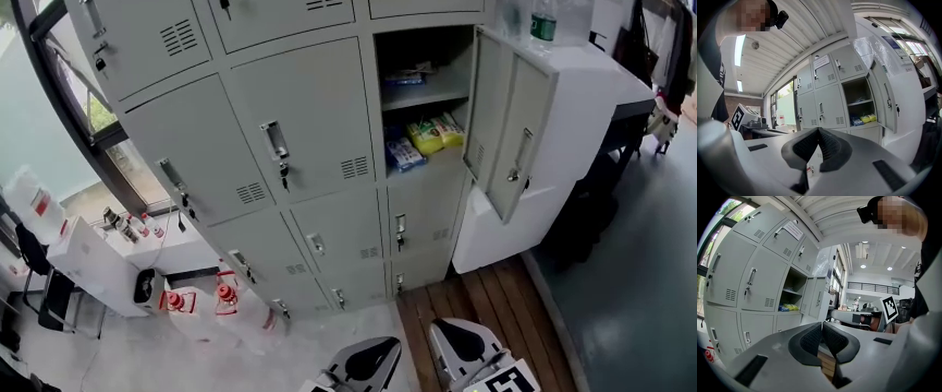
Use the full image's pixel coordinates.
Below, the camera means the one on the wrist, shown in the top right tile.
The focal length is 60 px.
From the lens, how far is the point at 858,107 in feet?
2.461

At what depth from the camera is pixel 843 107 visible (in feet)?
1.648

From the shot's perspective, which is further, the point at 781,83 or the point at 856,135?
the point at 781,83

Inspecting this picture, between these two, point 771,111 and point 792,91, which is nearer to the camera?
point 792,91

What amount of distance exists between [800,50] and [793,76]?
99.2cm

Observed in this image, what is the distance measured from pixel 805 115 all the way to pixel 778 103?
2638mm

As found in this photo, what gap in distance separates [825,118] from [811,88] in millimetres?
392

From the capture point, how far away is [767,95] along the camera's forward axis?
2804mm

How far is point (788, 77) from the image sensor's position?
2.078m

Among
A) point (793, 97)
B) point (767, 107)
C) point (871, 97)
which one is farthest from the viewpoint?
point (767, 107)

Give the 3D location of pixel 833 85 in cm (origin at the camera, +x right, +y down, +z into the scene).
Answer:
(13.9, -12.9, 57.1)

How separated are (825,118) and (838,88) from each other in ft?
1.067

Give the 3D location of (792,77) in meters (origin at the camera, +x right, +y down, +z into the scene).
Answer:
(-1.101, -0.855, 2.135)

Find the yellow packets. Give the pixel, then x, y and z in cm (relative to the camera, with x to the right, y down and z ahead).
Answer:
(868, 118), at (46.6, 18.9, 43.8)

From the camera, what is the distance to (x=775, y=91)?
2.799 metres

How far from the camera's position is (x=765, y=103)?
2718mm
